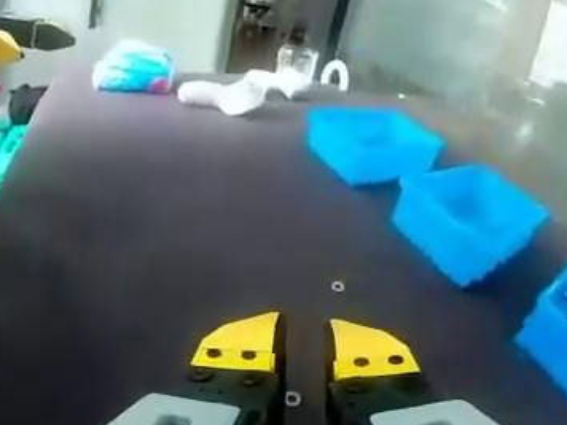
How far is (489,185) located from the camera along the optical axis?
361 mm

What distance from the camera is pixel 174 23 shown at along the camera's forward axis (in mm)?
1425

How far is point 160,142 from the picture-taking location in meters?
0.374

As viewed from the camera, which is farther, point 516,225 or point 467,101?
point 467,101

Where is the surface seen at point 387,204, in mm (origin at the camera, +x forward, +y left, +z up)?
(362, -115, 7)

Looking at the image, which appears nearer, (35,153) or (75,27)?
(35,153)

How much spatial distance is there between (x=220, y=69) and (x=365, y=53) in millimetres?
1103

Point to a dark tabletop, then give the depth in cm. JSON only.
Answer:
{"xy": [136, 230], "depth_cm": 25.4}

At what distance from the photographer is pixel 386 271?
0.271 metres

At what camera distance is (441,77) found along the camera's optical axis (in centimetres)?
58.3

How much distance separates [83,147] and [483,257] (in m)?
0.414

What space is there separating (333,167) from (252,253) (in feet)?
0.603

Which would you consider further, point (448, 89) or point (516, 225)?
point (448, 89)

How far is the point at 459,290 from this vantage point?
262mm

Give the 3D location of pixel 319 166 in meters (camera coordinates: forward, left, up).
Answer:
(0.405, -0.043, 0.056)

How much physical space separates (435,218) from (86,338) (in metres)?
0.281

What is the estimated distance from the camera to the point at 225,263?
0.248m

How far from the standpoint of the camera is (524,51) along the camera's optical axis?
0.413 meters
